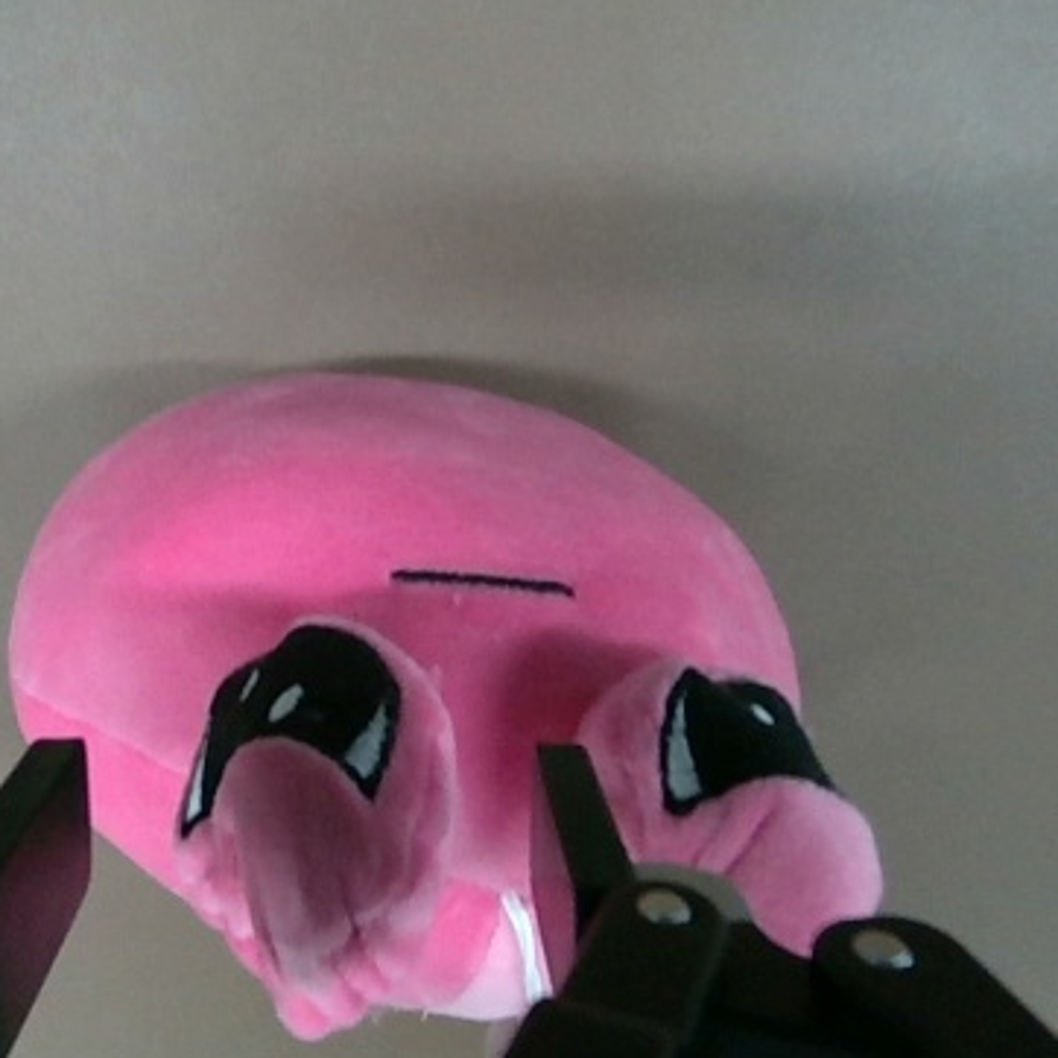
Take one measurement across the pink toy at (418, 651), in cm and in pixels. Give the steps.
True size ≈ 14.0 cm
Edges: (358, 378), (498, 1015)
Apparent size = √((498 − 358)² + (1015 − 378)²) = 652 px
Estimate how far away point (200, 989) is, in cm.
38.0
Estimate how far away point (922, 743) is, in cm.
37.3
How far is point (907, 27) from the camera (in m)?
0.32
